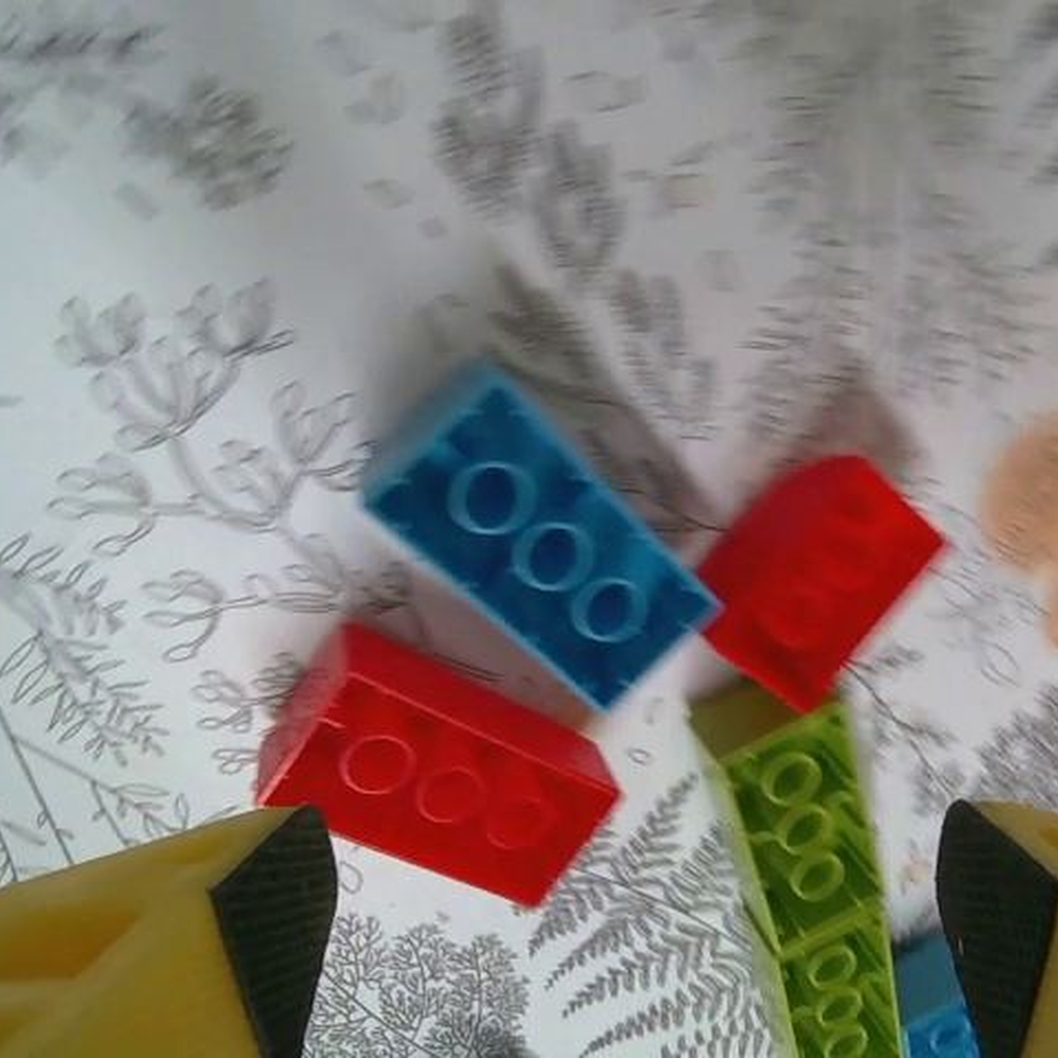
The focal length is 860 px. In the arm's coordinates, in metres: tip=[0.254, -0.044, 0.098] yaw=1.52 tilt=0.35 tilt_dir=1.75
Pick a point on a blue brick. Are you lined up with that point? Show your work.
Blue brick: pixel (541, 536)
Spot straight below the gripper: (501, 594)
Gap right in the picture: about 0.008 m
Gap up in the picture: about 0.010 m
Picture right, in the arm's axes = (cos(yaw), sin(yaw)) = (cos(1.52), sin(1.52)) = (0.051, 0.999)
Picture up, in the arm's axes = (-sin(yaw), cos(yaw)) = (-0.999, 0.051)
Move = gap right * picture right + gap up * picture up = 0.008 * (0.051, 0.999) + 0.010 * (-0.999, 0.051) = (-0.010, 0.009) m
New position = tip + move = (0.254, -0.044) + (-0.010, 0.009) = (0.244, -0.035) m
Length of the move = sqrt((-0.010)^2 + 0.009^2) = 0.013 m
Lined up (within 0.02 m)? 0.013 < 0.02, so yes
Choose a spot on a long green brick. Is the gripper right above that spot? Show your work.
Long green brick: pixel (810, 871)
Spot straight below the gripper: (501, 594)
Gap right in the picture: about 0.069 m
Gap up in the picture: about -0.086 m
Picture right, in the arm's axes = (cos(yaw), sin(yaw)) = (cos(1.52), sin(1.52)) = (0.051, 0.999)
Picture up, in the arm's axes = (-sin(yaw), cos(yaw)) = (-0.999, 0.051)
Move = gap right * picture right + gap up * picture up = 0.069 * (0.051, 0.999) + (-0.086) * (-0.999, 0.051) = (0.089, 0.065) m
New position = tip + move = (0.254, -0.044) + (0.089, 0.065) = (0.343, 0.021) m
Length of the move = sqrt(0.089^2 + 0.065^2) = 0.110 m
Lined up (within 0.02 m)? 0.110 >= 0.02, so no
